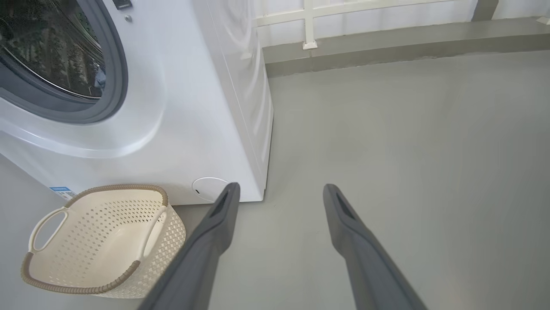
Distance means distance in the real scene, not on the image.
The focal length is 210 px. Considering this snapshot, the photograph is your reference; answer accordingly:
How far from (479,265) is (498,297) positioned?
0.171 feet

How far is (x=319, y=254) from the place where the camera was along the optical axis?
1.378ft

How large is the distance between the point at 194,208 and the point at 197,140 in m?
0.252

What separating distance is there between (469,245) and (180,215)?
0.628m

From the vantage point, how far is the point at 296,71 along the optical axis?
1000mm

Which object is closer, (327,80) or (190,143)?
(190,143)

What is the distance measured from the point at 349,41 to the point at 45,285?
1.281 metres

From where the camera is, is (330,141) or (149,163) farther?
(330,141)

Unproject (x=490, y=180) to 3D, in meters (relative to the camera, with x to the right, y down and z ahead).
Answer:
(0.492, 0.059, 0.461)

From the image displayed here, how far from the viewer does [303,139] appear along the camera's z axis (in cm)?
67.8

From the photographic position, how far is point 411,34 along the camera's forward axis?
96.7 cm

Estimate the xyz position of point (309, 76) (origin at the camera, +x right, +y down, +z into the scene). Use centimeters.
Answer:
(16.5, -36.7, 99.6)

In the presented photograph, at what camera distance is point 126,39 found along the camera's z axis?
0.906 feet

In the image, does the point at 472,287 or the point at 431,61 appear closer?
the point at 472,287

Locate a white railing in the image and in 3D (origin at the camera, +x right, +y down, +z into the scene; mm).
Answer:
(309,25), at (149, -543, 880)

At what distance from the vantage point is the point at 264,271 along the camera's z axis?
415mm

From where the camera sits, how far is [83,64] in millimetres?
479

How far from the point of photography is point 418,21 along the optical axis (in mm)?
975
